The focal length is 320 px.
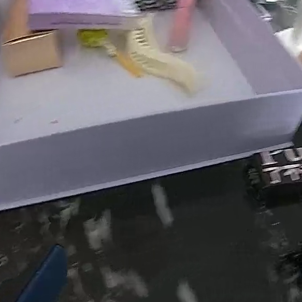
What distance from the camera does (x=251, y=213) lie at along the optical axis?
0.613ft

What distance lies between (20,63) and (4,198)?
0.117 m

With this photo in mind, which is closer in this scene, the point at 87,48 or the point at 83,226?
the point at 83,226

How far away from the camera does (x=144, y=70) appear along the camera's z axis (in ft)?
0.816

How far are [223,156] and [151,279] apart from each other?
0.301 feet

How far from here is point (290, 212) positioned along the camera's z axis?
0.187 metres

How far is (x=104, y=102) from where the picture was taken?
233mm

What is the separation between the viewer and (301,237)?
0.580ft

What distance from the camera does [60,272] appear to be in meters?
0.109

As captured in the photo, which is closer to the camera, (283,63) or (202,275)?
(202,275)

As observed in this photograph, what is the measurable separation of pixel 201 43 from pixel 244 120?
5.09 inches

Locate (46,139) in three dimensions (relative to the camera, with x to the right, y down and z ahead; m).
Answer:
(-0.050, -0.006, 0.148)

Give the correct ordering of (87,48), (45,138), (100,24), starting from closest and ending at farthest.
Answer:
(45,138)
(100,24)
(87,48)

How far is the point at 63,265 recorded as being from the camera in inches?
4.36

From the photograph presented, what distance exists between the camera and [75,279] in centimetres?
16.3

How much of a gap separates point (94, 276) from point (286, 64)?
0.590ft

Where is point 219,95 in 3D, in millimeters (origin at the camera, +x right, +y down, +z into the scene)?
(53, -43, 240)

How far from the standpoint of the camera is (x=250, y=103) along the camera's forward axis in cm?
16.5

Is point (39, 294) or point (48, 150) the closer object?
point (39, 294)

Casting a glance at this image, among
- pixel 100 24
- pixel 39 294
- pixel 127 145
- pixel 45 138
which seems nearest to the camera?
pixel 39 294

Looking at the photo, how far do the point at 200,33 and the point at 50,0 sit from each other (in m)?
0.143

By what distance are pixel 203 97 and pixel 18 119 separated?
0.142 metres

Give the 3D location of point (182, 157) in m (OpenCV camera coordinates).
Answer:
(0.019, 0.004, 0.192)
